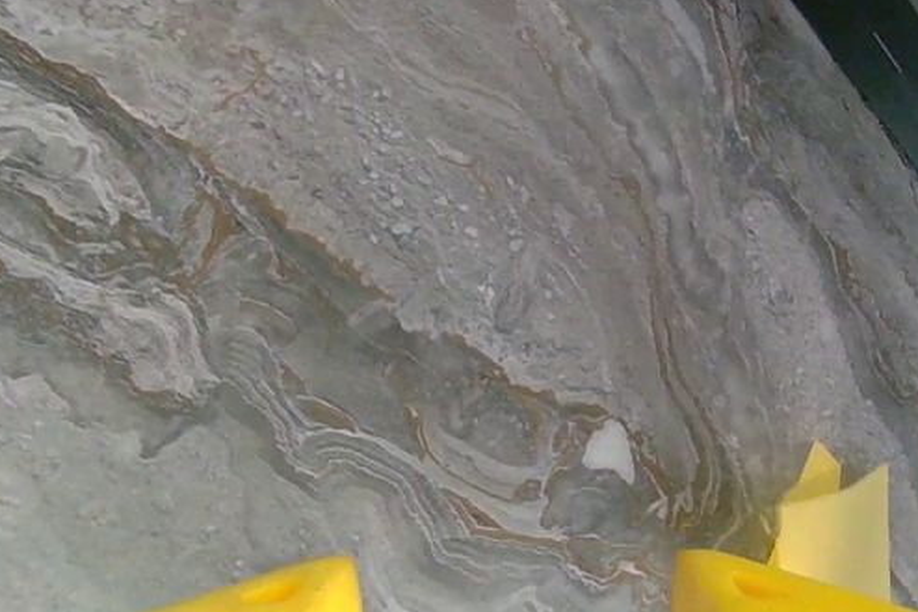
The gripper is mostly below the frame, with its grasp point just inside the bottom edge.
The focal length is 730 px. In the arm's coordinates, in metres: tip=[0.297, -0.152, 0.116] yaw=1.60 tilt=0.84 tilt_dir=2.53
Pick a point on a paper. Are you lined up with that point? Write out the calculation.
Paper: pixel (837, 514)
Spot straight below the gripper: (279, 532)
Error right in the picture ≈ 0.219 m
Error up in the picture ≈ -0.003 m
Picture right, in the arm's axes = (cos(yaw), sin(yaw)) = (cos(1.60), sin(1.60)) = (-0.029, 1.000)
Picture up, in the arm's axes = (-sin(yaw), cos(yaw)) = (-1.000, -0.029)
Move = error right · picture right + error up · picture up = 0.219 · (-0.029, 1.000) + (-0.003) · (-1.000, -0.029) = (-0.003, 0.219) m
Goal = tip + move = (0.297, -0.152) + (-0.003, 0.219) = (0.294, 0.067) m
Distance to move = √((-0.003)² + 0.219²) = 0.219 m
Lined up (within 0.02 m)? 0.219 ≥ 0.02, so no
